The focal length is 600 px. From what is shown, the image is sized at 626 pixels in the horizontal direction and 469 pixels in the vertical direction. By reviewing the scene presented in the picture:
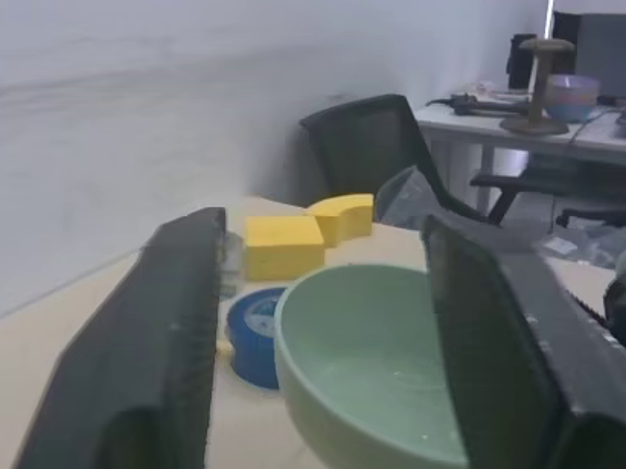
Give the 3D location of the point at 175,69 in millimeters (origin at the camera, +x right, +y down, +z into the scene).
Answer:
(-208, -251, 884)

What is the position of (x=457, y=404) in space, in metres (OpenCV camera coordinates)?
(0.021, 0.025, 0.090)

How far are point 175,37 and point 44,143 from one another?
0.872 ft

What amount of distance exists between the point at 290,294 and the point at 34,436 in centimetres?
21.6

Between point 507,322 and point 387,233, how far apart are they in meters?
0.874

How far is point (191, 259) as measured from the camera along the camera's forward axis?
81mm

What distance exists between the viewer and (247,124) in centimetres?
106.8

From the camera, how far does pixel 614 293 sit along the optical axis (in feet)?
0.755

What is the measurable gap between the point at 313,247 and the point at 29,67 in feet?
1.348

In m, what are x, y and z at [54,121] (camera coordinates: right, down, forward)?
(-0.325, -0.142, 0.728)

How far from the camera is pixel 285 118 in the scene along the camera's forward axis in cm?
117.1

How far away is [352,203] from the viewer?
93.1cm

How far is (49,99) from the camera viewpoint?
71.6 centimetres

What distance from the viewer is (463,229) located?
0.284ft

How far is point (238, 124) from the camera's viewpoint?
3.430ft

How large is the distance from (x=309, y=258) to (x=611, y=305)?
1.879 feet

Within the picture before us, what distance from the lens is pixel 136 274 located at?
78 mm
